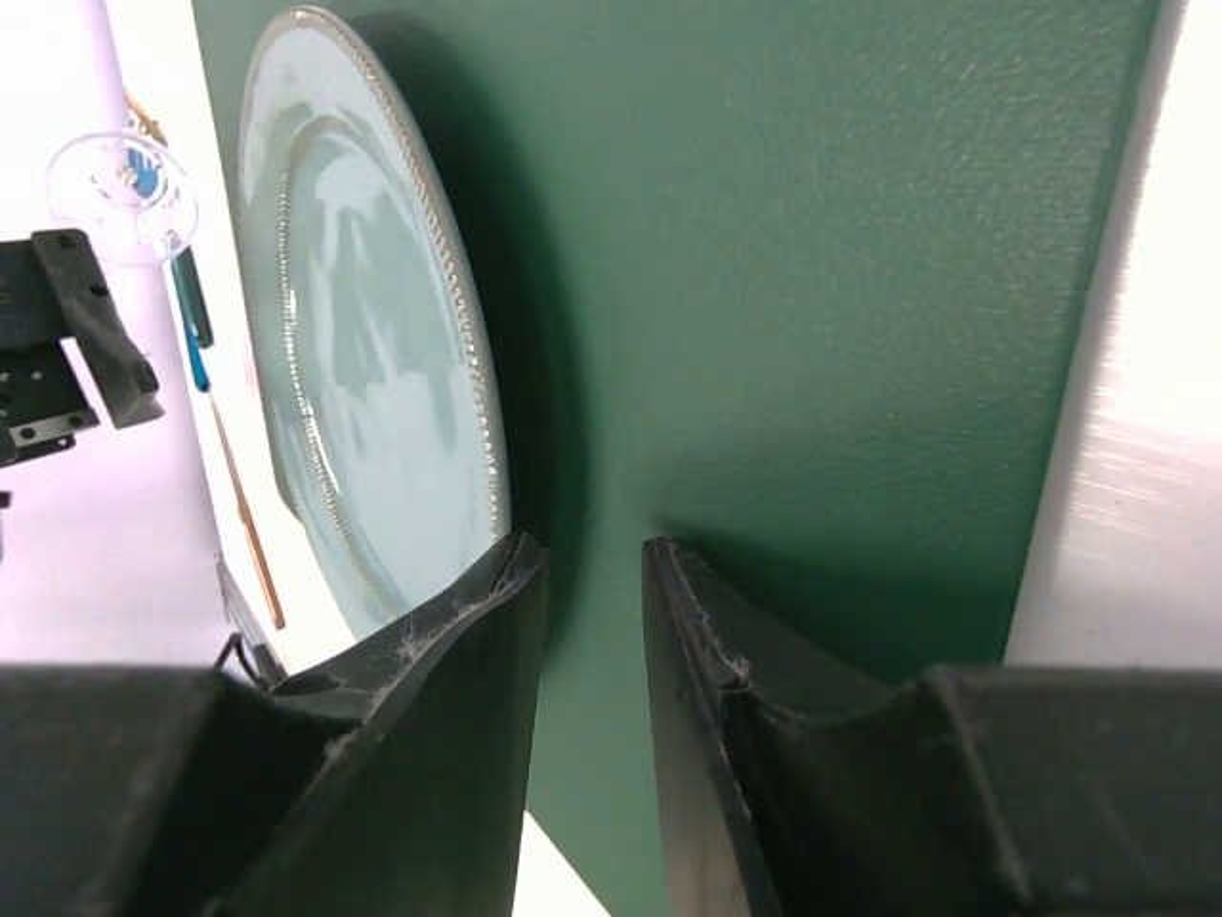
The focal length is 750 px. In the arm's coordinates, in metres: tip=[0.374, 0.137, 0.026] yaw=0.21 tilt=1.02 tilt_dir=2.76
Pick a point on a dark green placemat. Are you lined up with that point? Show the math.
Dark green placemat: at (783, 239)
Spot straight below the gripper: (645, 529)
Gap right in the picture ≈ 0.031 m
Gap up in the picture ≈ 0.060 m
Picture right, in the arm's axes = (cos(yaw), sin(yaw)) = (cos(0.21), sin(0.21)) = (0.978, 0.208)
Picture up, in the arm's axes = (-sin(yaw), cos(yaw)) = (-0.208, 0.978)
Move = gap right × picture right + gap up × picture up = 0.031 × (0.978, 0.208) + 0.060 × (-0.208, 0.978) = (0.018, 0.065) m
Target = tip + move = (0.374, 0.137) + (0.018, 0.065) = (0.392, 0.202) m
Length of the move = √(0.018² + 0.065²) = 0.067 m
Lined up (within 0.02 m)? 0.067 ≥ 0.02, so no
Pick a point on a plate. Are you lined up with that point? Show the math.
Plate: at (363, 306)
Spot straight below the gripper: (645, 529)
Gap right in the picture ≈ -0.137 m
Gap up in the picture ≈ 0.026 m
Picture right, in the arm's axes = (cos(yaw), sin(yaw)) = (cos(0.21), sin(0.21)) = (0.978, 0.208)
Picture up, in the arm's axes = (-sin(yaw), cos(yaw)) = (-0.208, 0.978)
Move = gap right × picture right + gap up × picture up = -0.137 × (0.978, 0.208) + 0.026 × (-0.208, 0.978) = (-0.139, -0.003) m
Target = tip + move = (0.374, 0.137) + (-0.139, -0.003) = (0.235, 0.134) m
Length of the move = √((-0.139)² + (-0.003)²) = 0.139 m
Lined up (within 0.02 m)? 0.139 ≥ 0.02, so no
